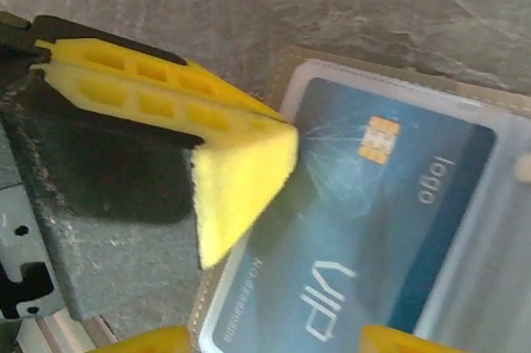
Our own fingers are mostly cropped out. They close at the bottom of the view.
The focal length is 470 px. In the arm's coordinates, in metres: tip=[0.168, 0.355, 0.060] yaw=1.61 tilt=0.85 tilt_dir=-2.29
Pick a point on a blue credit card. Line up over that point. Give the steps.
Blue credit card: pixel (345, 254)
Where the gripper would land: (375, 313)
Offset right in the picture ≈ -0.008 m
Offset up in the picture ≈ 0.015 m
Picture right, in the arm's axes = (cos(yaw), sin(yaw)) = (cos(1.61), sin(1.61)) = (-0.039, 0.999)
Picture up, in the arm's axes = (-sin(yaw), cos(yaw)) = (-0.999, -0.039)
Move = offset right × picture right + offset up × picture up = -0.008 × (-0.039, 0.999) + 0.015 × (-0.999, -0.039) = (-0.015, -0.009) m
New position = tip + move = (0.168, 0.355) + (-0.015, -0.009) = (0.153, 0.346) m
Distance to move = √((-0.015)² + (-0.009)²) = 0.017 m
Lined up before moving (within 0.02 m)? 0.017 < 0.02, so yes
